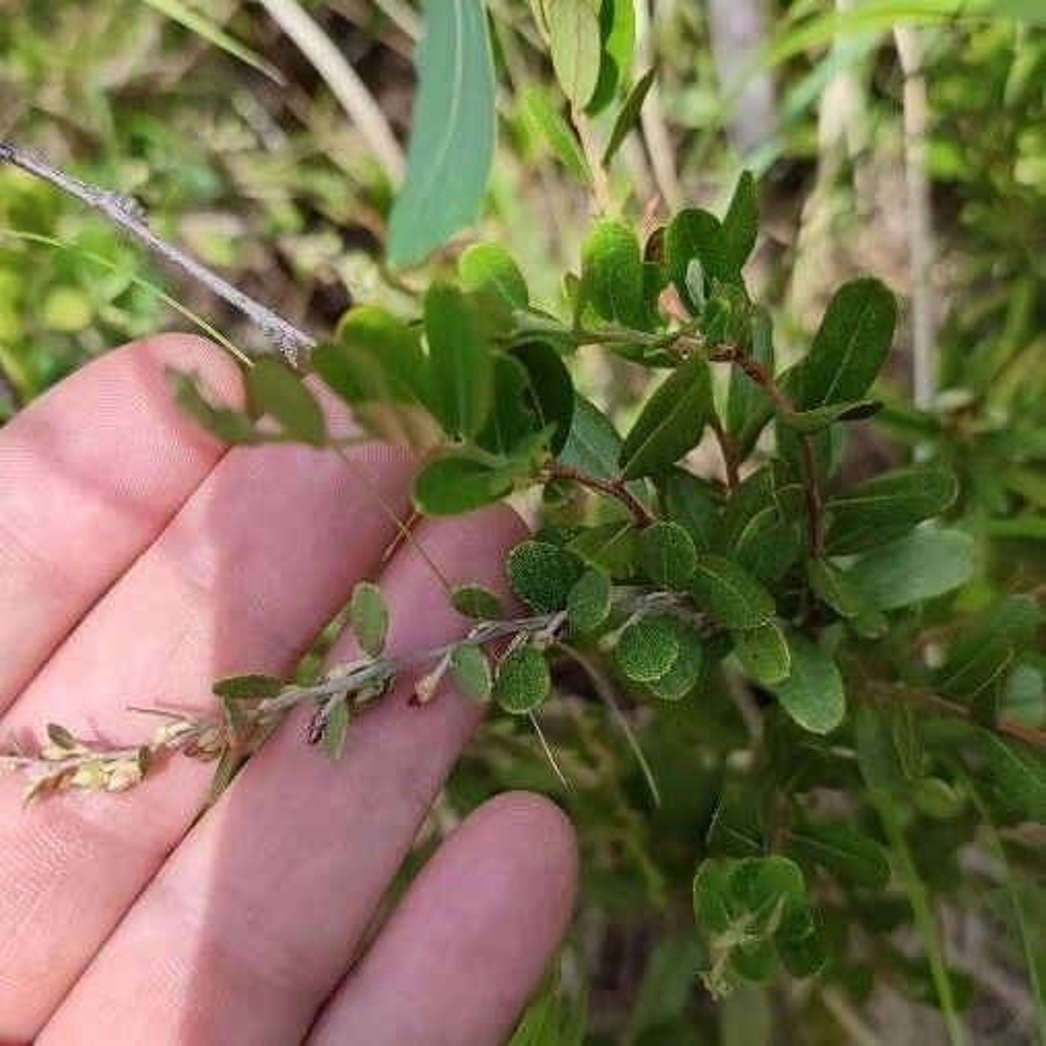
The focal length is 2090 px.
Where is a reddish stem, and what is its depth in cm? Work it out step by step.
Pixel: (607, 489)
Endpoints: (551, 463), (655, 516)
Size in pixels = sqrt((655 - 551)^2 + (516 - 463)^2) = 117 px
True size ≈ 1.2 cm
Depth = focal length * true size / size in pixels = 2090 * 1.2 / 117 = 21.4 cm
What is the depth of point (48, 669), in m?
0.29
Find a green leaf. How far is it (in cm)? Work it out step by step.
Pixel: (459, 362)
Endpoints: (444, 285), (469, 434)
Size in pixels = sqrt((469 - 444)^2 + (434 - 285)^2) = 151 px
True size ≈ 1.3 cm
Depth = focal length * true size / size in pixels = 2090 * 1.3 / 151 = 18.0 cm
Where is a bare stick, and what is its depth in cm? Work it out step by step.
Pixel: (919, 215)
Endpoints: (910, 29), (927, 405)
Size in pixels = sqrt((927 - 910)^2 + (405 - 29)^2) = 376 px
True size ≈ 6.1 cm
Depth = focal length * true size / size in pixels = 2090 * 6.1 / 376 = 33.9 cm
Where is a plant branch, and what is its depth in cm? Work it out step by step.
Pixel: (803, 444)
Endpoints: (741, 349), (824, 556)
Size in pixels = sqrt((824 - 741)^2 + (556 - 349)^2) = 223 px
True size ≈ 2.3 cm
Depth = focal length * true size / size in pixels = 2090 * 2.3 / 223 = 21.6 cm
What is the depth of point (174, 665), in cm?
28.4
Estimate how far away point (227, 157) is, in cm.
38.7
